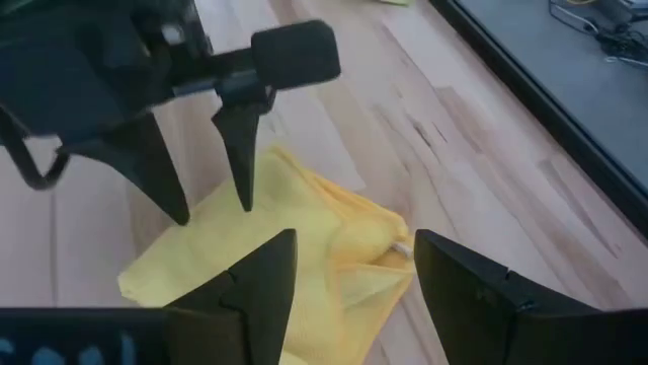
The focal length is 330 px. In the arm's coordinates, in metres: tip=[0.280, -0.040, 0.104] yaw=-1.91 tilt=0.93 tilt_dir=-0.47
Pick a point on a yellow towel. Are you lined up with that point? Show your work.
Yellow towel: pixel (305, 254)
Spot straight below the gripper: (309, 312)
Error right in the picture: about -0.004 m
Error up in the picture: about 0.038 m
Picture right, in the arm's axes = (cos(yaw), sin(yaw)) = (cos(-1.91), sin(-1.91)) = (-0.333, -0.943)
Picture up, in the arm's axes = (-sin(yaw), cos(yaw)) = (0.943, -0.333)
Move = error right * picture right + error up * picture up = -0.004 * (-0.333, -0.943) + 0.038 * (0.943, -0.333) = (0.037, -0.009) m
Goal = tip + move = (0.280, -0.040) + (0.037, -0.009) = (0.317, -0.049) m
Length of the move = sqrt(0.037^2 + (-0.009)^2) = 0.038 m
Lined up (within 0.02 m)? 0.038 >= 0.02, so no
